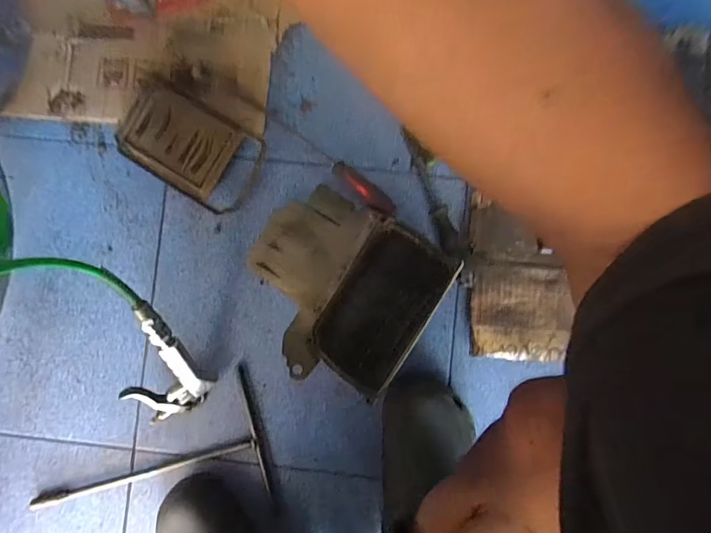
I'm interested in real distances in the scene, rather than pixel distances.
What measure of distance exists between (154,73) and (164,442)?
1.582 feet

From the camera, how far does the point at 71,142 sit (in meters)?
0.552

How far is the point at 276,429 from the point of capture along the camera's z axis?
528 millimetres

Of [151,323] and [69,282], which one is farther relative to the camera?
[69,282]

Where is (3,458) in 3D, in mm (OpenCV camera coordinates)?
(-466, 253, 537)

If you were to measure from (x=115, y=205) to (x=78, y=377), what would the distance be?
0.767 ft

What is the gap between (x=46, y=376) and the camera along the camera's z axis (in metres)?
0.542

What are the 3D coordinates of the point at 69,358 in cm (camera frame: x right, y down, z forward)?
(-38.0, 12.2, 54.0)

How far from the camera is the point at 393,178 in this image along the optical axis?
534 mm

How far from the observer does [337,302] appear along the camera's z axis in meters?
0.517

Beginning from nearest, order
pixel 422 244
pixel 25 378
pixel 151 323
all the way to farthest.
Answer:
pixel 151 323
pixel 422 244
pixel 25 378

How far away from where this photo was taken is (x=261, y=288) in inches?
21.25

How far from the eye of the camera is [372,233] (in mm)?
504

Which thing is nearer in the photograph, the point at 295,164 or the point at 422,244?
the point at 422,244

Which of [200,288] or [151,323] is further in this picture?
[200,288]

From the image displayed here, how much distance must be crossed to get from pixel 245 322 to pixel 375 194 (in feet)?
0.787

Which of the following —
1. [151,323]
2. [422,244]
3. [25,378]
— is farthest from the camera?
[25,378]

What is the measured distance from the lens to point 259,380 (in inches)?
20.98

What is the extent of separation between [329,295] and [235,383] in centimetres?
17.2

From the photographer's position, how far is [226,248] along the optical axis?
54.2 centimetres

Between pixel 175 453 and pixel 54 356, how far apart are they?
20.9 centimetres

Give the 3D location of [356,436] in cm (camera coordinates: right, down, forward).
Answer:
(0.0, 22.0, 52.7)

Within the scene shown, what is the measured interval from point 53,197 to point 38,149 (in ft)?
0.226
